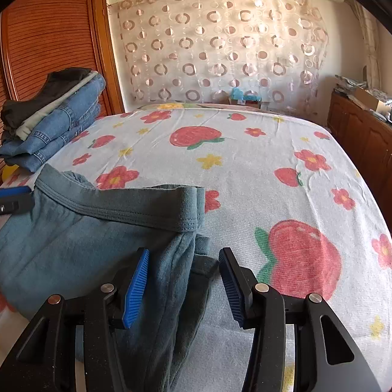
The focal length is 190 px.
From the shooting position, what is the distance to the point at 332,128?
154.9 centimetres

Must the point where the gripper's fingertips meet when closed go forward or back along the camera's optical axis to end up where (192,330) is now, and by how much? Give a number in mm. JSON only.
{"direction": "back", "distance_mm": 34}

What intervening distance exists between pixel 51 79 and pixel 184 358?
579 millimetres

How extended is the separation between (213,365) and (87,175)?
0.252 metres

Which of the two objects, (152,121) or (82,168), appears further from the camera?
(152,121)

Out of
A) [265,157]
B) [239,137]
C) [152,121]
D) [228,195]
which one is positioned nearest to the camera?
[228,195]

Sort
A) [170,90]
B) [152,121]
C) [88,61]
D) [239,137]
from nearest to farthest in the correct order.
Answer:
[239,137] < [152,121] < [88,61] < [170,90]

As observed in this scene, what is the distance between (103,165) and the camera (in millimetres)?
245

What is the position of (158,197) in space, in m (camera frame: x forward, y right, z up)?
(0.139, -0.027, -0.001)

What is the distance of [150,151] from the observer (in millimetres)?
260

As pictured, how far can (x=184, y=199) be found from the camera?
0.128 m

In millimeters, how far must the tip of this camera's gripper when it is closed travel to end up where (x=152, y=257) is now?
24

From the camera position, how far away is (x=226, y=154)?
0.239 m

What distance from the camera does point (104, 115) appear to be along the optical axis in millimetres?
1157

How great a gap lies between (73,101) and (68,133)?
72mm

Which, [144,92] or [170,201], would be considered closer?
[170,201]

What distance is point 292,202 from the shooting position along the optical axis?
0.564ft

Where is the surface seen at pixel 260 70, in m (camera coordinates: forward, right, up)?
(1.537, 0.651, 1.249)

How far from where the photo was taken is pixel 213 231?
153 millimetres

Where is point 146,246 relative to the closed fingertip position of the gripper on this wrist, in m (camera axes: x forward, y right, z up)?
(0.001, -0.027, 0.010)

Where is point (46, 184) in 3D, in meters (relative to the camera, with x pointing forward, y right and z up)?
(0.163, -0.159, 0.015)

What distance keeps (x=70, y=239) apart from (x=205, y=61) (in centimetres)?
202.4

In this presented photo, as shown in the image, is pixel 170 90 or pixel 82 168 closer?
pixel 82 168

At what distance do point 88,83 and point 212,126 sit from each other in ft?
0.995

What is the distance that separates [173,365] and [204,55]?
2.102 meters

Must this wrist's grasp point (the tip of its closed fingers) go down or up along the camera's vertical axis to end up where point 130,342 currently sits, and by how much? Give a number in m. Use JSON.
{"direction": "down", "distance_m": 0.038}

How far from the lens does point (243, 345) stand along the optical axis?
0.285 ft
